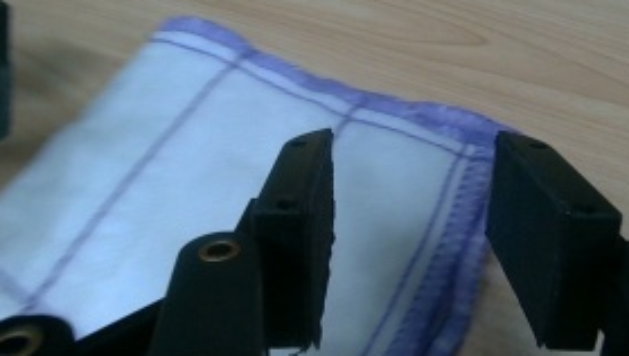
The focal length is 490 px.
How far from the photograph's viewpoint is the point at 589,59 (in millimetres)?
156

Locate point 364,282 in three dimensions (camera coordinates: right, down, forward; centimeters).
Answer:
(1.3, 2.7, 12.8)

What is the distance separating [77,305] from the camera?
0.13 m

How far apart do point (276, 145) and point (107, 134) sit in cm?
5.4

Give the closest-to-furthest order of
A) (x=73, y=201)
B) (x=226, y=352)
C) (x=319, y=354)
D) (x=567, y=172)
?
1. (x=226, y=352)
2. (x=567, y=172)
3. (x=319, y=354)
4. (x=73, y=201)

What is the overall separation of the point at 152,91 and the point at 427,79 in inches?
3.56

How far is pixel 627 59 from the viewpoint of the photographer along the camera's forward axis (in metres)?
0.15

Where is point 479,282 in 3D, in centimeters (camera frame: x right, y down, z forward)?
(4.3, 2.7, 12.5)

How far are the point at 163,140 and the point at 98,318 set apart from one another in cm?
5.3

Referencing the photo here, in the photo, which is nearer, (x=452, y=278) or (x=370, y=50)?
(x=452, y=278)

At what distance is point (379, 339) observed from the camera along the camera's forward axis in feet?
0.39

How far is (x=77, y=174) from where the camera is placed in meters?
0.15

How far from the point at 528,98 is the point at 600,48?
3.5 cm

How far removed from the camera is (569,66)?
0.16m

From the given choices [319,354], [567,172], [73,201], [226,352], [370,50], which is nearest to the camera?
[226,352]

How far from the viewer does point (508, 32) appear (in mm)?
168

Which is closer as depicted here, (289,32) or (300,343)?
(300,343)

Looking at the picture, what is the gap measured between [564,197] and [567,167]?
0.035 ft

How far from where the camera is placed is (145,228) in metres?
0.14

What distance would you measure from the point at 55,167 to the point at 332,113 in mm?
84

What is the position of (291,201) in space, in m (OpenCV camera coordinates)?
(-0.003, 0.003, 0.075)

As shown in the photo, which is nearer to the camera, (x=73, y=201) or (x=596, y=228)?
(x=596, y=228)

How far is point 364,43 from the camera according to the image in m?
0.18
